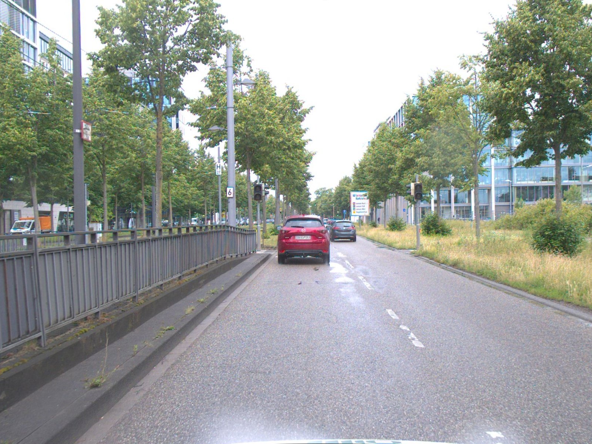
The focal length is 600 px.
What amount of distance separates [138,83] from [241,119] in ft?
58.4

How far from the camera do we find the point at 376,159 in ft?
200

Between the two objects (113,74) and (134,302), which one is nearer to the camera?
(134,302)

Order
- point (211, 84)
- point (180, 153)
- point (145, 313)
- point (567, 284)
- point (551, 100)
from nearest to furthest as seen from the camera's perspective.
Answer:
point (145, 313), point (567, 284), point (551, 100), point (211, 84), point (180, 153)

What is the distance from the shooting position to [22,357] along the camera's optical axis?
16.3ft

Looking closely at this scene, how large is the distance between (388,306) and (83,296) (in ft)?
18.6

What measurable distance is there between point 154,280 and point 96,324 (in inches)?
102

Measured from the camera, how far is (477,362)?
21.2 feet

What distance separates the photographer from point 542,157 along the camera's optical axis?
76.2 ft

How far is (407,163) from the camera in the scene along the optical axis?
4043cm

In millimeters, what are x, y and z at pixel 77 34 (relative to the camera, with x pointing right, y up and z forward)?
(-2371, 1942, 6594)

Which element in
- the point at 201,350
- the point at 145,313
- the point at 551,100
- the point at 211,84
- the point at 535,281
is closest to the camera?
the point at 201,350

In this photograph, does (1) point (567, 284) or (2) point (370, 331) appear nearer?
(2) point (370, 331)

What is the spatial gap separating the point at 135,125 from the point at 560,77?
1207 inches

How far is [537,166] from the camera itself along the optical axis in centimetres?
2389

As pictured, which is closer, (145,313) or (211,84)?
(145,313)

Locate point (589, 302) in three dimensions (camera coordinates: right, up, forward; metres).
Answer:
(5.08, -1.34, 10.16)

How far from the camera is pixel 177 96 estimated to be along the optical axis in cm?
1229

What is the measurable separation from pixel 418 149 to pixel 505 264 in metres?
25.1

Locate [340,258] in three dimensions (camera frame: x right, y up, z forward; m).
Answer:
(1.78, -1.37, 23.81)

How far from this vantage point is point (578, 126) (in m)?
19.9

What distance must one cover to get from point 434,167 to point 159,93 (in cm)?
2833

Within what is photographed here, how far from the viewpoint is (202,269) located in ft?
43.8
